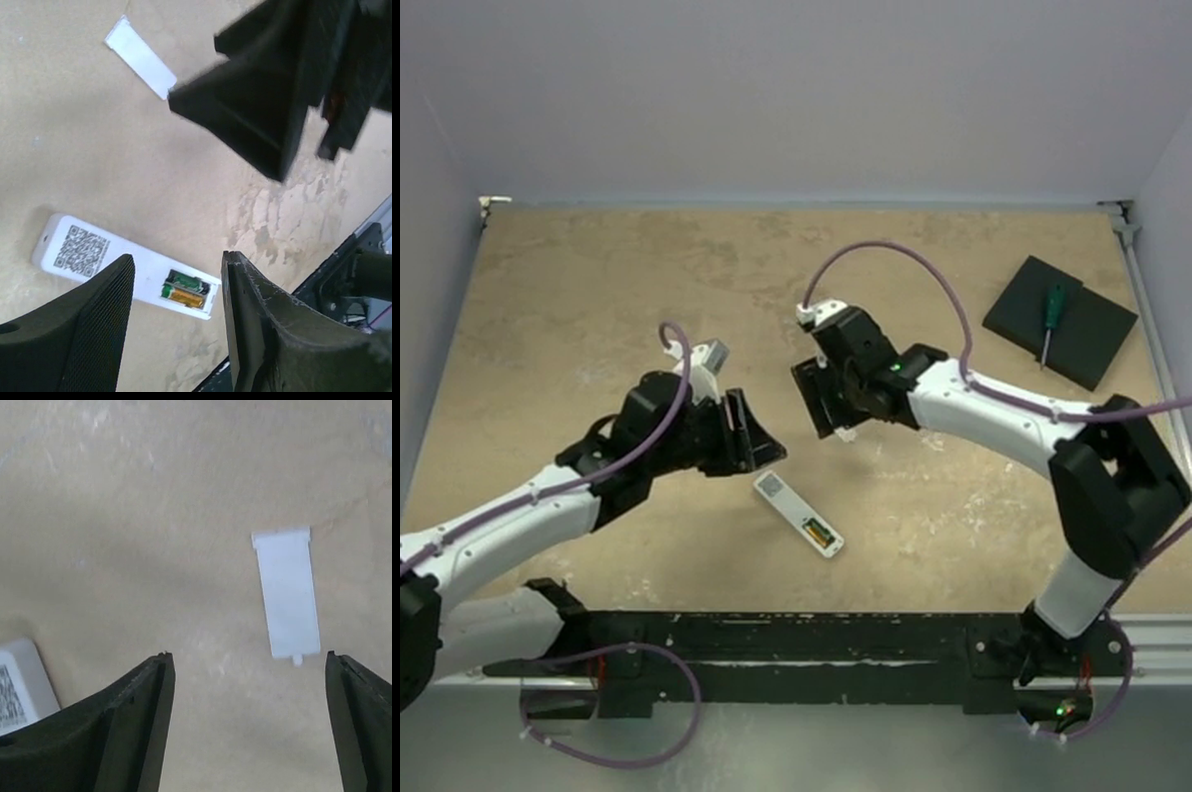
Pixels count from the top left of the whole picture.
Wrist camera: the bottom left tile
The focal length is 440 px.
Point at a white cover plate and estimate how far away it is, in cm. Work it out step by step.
Location: (287, 594)
Edges: (280, 530), (297, 664)
Size in the image = √((297 − 280)² + (664 − 530)²) = 135 px
Real size ≈ 6.5 cm
Distance = focal length × real size ÷ size in the image = 440 × 6.5 ÷ 135 = 21.2 cm
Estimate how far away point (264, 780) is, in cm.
22.8
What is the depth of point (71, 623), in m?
0.21
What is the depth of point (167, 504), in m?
0.20
